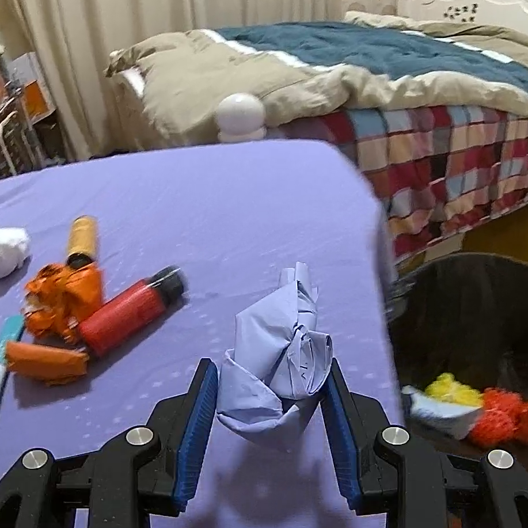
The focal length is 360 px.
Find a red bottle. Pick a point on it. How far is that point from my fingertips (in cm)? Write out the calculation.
Where the fingertips would meet: at (272, 379), depth ~ 12.9 cm
Red bottle: at (129, 308), depth ~ 18.6 cm
Forward = object depth - fingertip depth = 18.6 - 12.9 = 5.7 cm
Right of the fingertips ~ -7.8 cm
Down from the fingertips ~ -2.2 cm
Distance = sqrt(forward**2 + right**2 + down**2) = sqrt(5.7**2 + (-7.8)**2 + (-2.2)**2) = 9.9 cm
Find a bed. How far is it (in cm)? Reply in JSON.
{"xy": [384, 83], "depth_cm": 49.6}
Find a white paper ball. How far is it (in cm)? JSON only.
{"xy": [6, 250], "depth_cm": 22.5}
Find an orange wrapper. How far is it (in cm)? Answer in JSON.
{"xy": [63, 296], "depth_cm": 18.3}
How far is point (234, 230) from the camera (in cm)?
25.9
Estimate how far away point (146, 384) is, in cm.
17.1
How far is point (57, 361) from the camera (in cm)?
15.9
